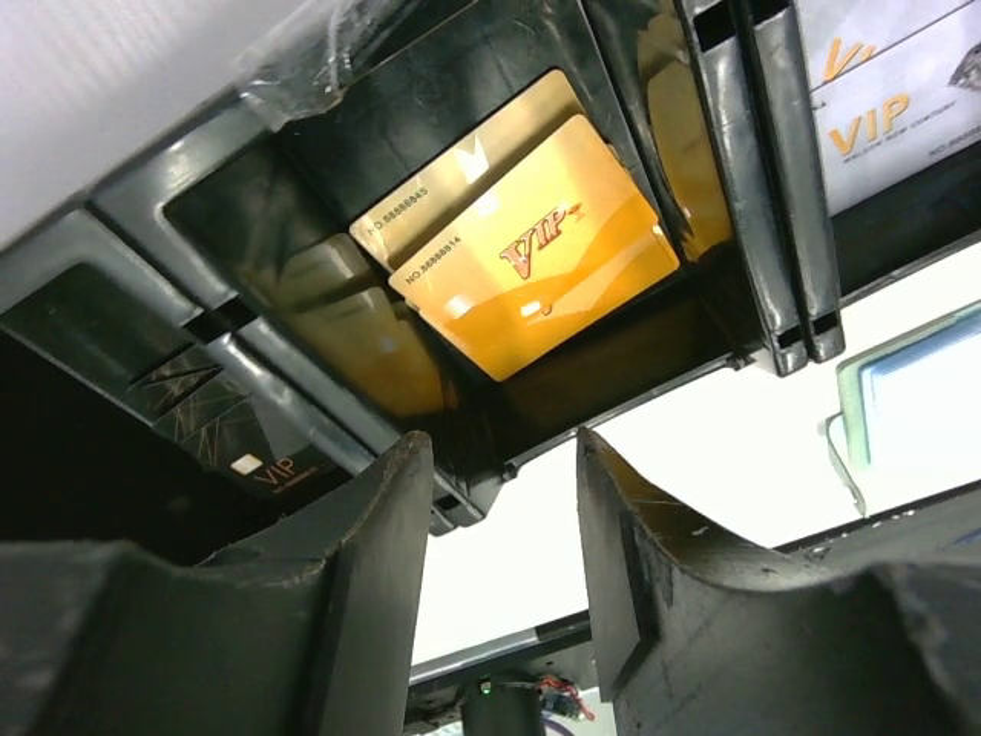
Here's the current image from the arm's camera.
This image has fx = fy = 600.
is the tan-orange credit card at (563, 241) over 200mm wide Nope.
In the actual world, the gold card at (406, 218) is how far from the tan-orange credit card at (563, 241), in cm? 5.5cm.
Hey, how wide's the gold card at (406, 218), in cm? 1.7cm.
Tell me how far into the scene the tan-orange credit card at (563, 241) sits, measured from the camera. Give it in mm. 213mm.
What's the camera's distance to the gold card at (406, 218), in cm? 20.2cm.
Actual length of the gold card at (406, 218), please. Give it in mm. 85mm.
